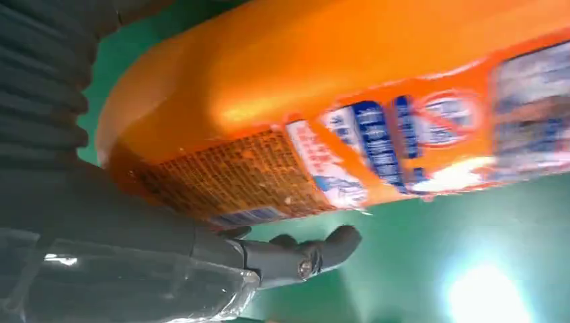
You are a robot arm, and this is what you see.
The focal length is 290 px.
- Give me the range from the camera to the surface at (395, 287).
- Roughly 333 mm.
